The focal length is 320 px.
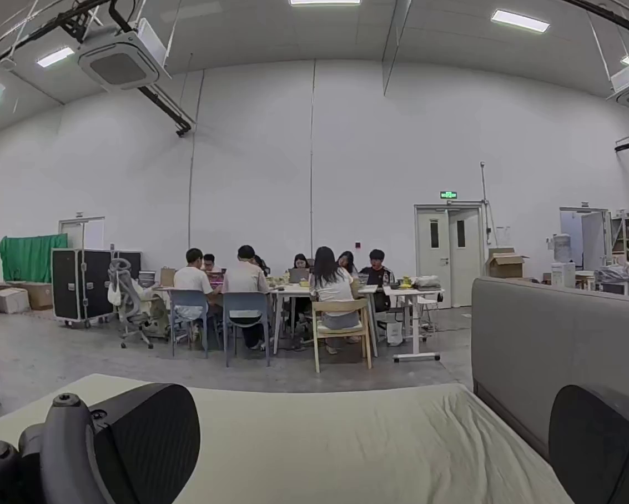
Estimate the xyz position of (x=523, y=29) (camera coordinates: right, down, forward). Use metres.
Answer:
(3.918, -4.454, 4.234)

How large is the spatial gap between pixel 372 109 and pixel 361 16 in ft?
6.476

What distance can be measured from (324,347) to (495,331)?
10.097 ft

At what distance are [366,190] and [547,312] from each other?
18.360 ft

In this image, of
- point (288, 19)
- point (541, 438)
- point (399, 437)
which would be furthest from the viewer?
point (288, 19)

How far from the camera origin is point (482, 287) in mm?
1183

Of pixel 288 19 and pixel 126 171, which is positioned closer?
pixel 288 19

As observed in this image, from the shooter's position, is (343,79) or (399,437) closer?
(399,437)

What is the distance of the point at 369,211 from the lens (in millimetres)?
6090

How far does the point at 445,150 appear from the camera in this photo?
6021mm

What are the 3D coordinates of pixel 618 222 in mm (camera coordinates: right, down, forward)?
(7793, -712, 5519)

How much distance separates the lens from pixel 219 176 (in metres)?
6.315

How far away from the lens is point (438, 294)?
3.380 metres

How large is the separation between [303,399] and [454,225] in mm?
5693

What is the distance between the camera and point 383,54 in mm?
5946

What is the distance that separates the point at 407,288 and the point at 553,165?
19.105 feet

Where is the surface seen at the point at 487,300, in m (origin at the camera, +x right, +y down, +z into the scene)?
(0.681, 0.200, 1.117)

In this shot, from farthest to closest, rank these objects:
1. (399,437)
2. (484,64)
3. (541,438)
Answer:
(484,64), (399,437), (541,438)

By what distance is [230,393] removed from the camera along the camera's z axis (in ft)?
4.622

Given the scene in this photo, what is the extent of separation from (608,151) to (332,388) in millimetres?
9147

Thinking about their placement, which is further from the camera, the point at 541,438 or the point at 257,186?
the point at 257,186

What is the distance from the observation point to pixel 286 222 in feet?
20.281

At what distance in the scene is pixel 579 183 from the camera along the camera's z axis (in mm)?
5752
